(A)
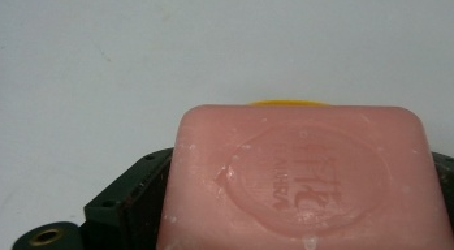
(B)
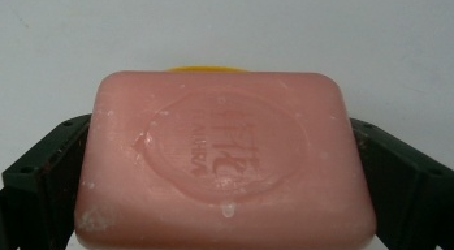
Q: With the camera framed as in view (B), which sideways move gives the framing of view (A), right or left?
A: left
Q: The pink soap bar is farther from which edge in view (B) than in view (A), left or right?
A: right
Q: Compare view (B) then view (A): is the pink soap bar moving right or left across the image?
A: right
